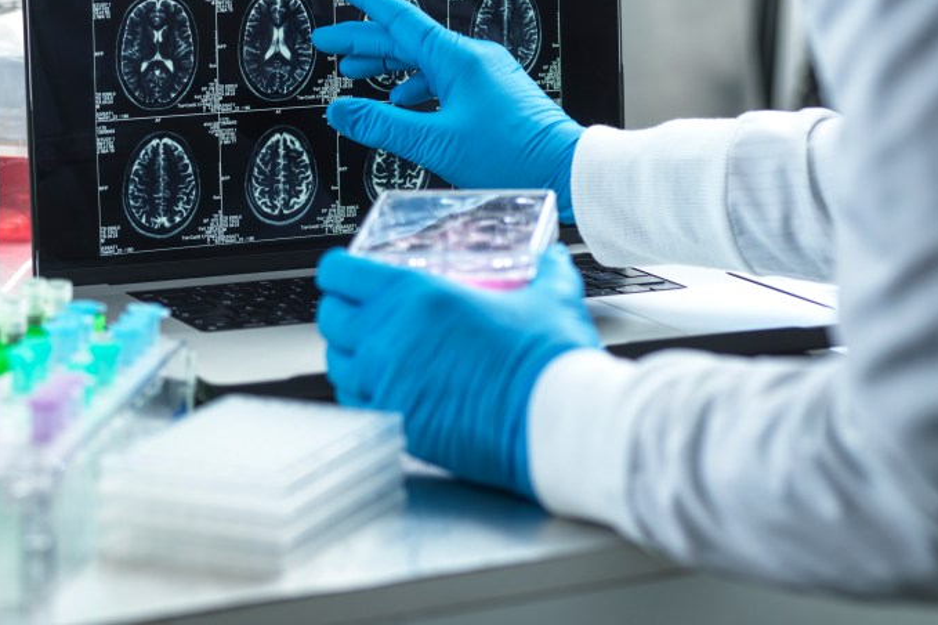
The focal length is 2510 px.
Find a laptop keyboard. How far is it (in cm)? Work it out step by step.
Location: (304, 296)
Edge pixels: (134, 296), (677, 284)
Size in pixels = sqrt((677 - 134)^2 + (296 - 284)^2) = 543 px
Real size ≈ 30.1 cm
Distance from the camera = focal length * real size / size in pixels = 2510 * 30.1 / 543 = 139.1 cm
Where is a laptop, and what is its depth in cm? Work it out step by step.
Location: (250, 83)
Edge pixels: (29, 72), (615, 39)
Size in pixels = sqrt((615 - 29)^2 + (72 - 39)^2) = 587 px
Real size ≈ 33.6 cm
Distance from the camera = focal length * real size / size in pixels = 2510 * 33.6 / 587 = 143.7 cm
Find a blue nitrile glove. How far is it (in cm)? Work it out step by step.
Location: (451, 356)
Edge pixels: (318, 317), (533, 380)
Size in pixels = sqrt((533 - 318)^2 + (380 - 317)^2) = 224 px
Real size ≈ 10.3 cm
Distance from the camera = focal length * real size / size in pixels = 2510 * 10.3 / 224 = 115.4 cm
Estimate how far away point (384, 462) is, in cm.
113.0
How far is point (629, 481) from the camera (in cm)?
108.6
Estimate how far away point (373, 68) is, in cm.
145.2
